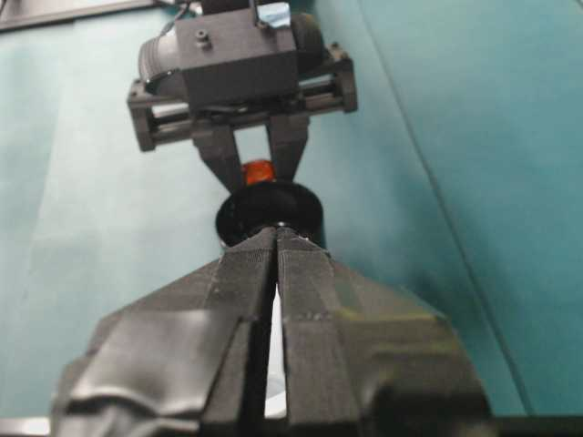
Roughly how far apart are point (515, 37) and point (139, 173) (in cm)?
44.3

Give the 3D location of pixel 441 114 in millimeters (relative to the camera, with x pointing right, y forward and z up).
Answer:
(136, 559, 129)

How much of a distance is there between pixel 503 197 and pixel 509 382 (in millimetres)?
174

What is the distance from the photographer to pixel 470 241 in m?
0.445

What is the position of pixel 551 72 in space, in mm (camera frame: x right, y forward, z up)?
(261, 592, 182)

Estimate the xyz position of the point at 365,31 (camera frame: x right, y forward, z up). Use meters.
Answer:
(0.075, 0.682, 0.258)

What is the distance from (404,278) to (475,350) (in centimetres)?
7.6

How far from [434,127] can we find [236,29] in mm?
277

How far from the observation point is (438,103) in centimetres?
57.1

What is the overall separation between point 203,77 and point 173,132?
0.078 meters

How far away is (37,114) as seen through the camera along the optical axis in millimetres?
633

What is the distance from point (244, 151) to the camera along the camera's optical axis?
21.76 inches

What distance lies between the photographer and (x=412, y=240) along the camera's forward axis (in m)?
0.452

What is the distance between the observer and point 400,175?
19.89 inches

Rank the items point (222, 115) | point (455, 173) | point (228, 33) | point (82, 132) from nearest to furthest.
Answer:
point (228, 33) < point (222, 115) < point (455, 173) < point (82, 132)

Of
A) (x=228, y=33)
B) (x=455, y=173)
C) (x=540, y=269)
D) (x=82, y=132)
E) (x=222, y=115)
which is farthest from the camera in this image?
(x=82, y=132)

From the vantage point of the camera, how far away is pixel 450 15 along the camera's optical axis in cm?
68.9

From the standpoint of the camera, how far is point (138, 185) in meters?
0.532

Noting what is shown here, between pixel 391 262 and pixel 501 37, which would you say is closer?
pixel 391 262

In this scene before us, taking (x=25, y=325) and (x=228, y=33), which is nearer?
(x=228, y=33)

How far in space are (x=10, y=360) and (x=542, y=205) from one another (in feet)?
1.412

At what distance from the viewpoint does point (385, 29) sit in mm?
681

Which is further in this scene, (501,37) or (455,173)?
(501,37)
